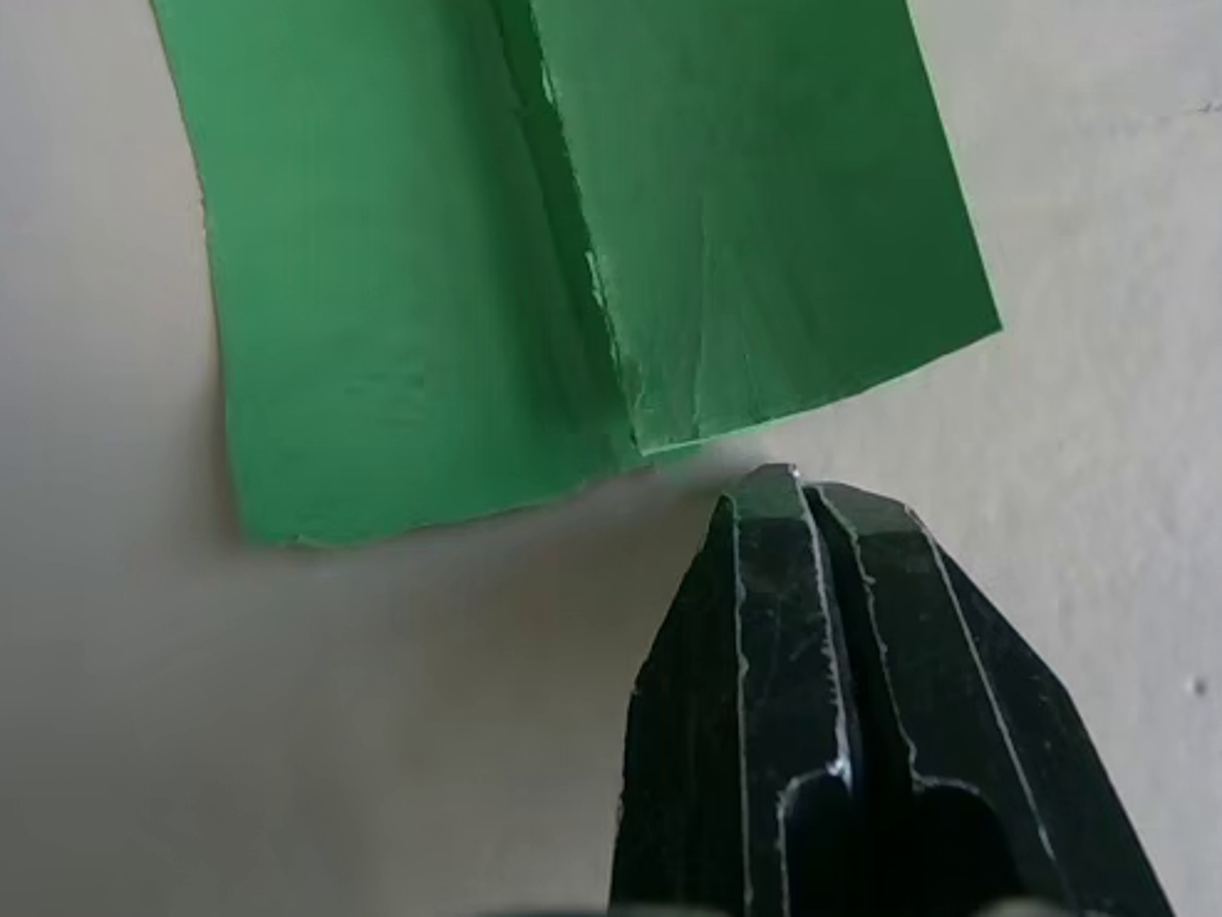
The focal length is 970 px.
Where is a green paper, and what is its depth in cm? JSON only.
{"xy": [568, 135], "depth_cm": 11.2}
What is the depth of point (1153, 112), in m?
0.121
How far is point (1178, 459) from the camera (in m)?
0.109
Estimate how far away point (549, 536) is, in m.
0.099
